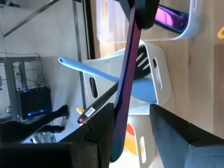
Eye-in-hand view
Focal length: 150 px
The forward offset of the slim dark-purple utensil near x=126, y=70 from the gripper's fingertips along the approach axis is 1.1 cm.
